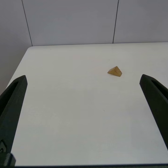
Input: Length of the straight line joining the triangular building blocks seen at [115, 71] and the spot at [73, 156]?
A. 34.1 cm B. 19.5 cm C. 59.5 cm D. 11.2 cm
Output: A. 34.1 cm
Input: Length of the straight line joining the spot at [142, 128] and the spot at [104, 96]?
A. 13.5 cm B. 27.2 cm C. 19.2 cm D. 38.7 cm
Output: A. 13.5 cm
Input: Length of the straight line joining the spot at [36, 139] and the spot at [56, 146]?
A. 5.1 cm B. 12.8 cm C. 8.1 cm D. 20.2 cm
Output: A. 5.1 cm
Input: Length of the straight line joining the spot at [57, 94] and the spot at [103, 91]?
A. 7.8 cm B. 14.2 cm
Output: B. 14.2 cm
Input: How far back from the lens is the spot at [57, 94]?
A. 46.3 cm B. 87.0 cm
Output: A. 46.3 cm
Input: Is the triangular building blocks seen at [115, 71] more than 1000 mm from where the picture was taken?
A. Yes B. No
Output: B. No
